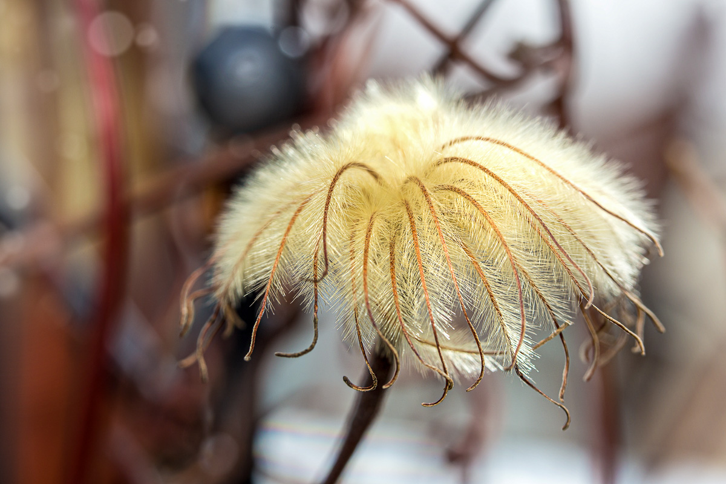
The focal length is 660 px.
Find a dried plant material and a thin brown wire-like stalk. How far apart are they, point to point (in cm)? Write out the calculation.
Dried plant material: at (436, 233), depth ≈ 6.4 cm
Thin brown wire-like stalk: at (563, 180), depth ≈ 6.7 cm
Offset in the image plane ≈ 1.5 cm
Depth offset = 6.7 - 6.4 = 0.3 cm
Distance = √(offset in the image plane² + depth offset²) = √(1.5² + 0.3²) = 1.5 cm
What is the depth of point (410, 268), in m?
0.065
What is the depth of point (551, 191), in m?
0.067
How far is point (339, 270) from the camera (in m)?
0.066
